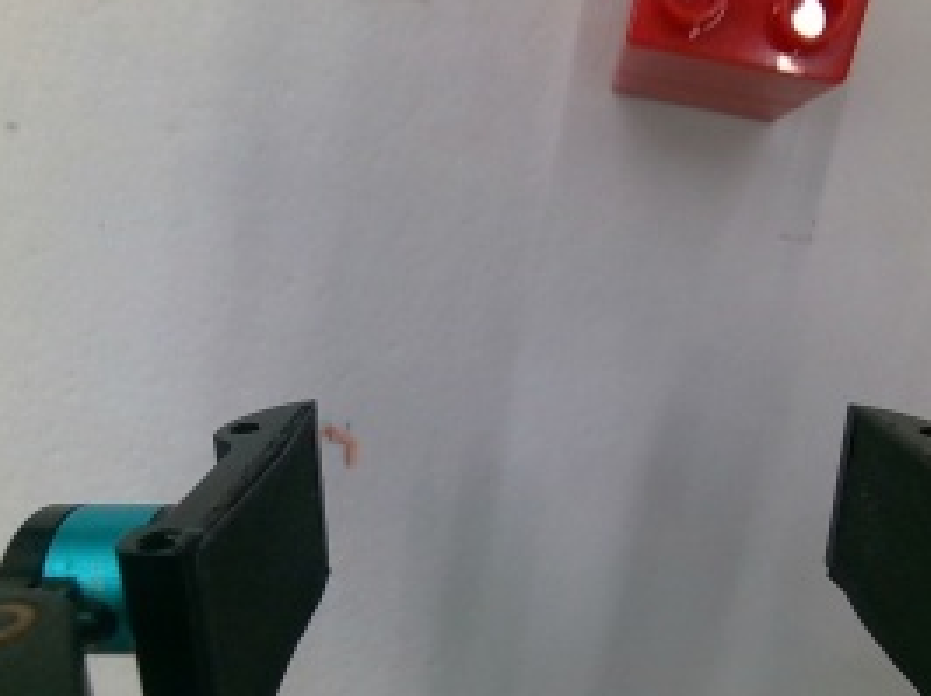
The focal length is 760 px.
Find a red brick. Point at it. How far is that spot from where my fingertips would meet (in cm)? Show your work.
Where the fingertips would meet: pixel (569, 467), depth ≈ 11.4 cm
Red brick: pixel (743, 50), depth ≈ 10.8 cm
Forward = object depth − fingertip depth = 10.8 − 11.4 = -0.6 cm
Right of the fingertips ≈ 2.5 cm
Down from the fingertips ≈ -6.0 cm
Straight-line distance = √(forward² + right² + down²) = √((-0.6)² + 2.5² + (-6.0)²) = 6.5 cm
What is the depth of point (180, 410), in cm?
16.7
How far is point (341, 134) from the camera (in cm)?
15.2
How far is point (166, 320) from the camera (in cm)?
16.3
